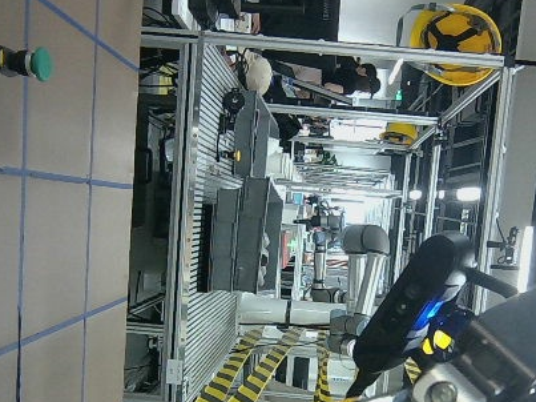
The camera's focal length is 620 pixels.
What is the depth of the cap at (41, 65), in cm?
69.5
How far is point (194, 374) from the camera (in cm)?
225.4
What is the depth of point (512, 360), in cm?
19.1
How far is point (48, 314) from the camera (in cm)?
96.1
